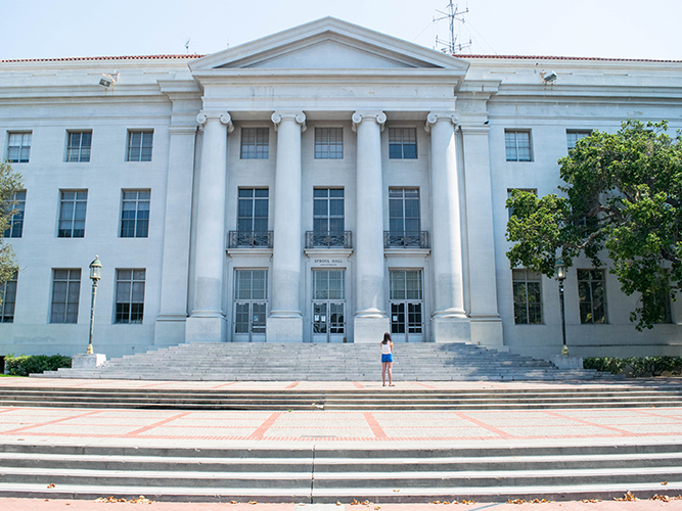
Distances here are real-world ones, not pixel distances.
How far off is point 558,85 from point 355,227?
1376cm

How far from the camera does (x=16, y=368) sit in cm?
2379

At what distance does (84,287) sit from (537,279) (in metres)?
23.8

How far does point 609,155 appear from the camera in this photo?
78.3 feet

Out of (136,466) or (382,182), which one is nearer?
(136,466)

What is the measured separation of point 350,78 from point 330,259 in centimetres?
950

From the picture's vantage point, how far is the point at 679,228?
20563mm

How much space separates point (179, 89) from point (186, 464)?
945 inches

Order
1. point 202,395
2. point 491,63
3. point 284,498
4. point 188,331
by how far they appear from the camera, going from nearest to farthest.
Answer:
point 284,498, point 202,395, point 188,331, point 491,63

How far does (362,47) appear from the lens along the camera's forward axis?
27379 millimetres

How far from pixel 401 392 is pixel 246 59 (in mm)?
19880

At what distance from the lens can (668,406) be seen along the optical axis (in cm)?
1496

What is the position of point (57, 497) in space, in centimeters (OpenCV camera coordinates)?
(-401, 343, 726)

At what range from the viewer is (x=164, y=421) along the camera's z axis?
11426 mm

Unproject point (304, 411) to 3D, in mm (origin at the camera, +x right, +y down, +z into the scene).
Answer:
(-977, 4124, 13651)

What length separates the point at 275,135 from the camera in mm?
28308

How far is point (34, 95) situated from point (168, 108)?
24.6ft

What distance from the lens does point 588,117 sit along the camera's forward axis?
94.6ft

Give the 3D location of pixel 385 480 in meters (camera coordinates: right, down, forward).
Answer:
(0.65, 3.25, 7.46)

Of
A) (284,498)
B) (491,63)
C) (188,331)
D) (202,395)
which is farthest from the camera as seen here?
(491,63)

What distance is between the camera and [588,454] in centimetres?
854

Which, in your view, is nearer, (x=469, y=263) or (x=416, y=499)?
(x=416, y=499)

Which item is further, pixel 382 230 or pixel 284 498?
pixel 382 230
